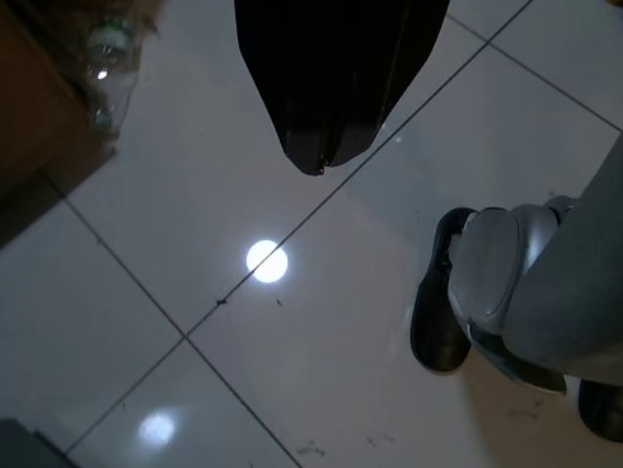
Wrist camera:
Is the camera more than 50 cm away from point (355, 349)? Yep
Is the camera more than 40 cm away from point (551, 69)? Yep
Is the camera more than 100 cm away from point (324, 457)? Nope
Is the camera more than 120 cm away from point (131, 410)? Nope
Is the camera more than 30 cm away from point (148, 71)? Yep
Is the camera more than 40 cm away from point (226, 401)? Yep
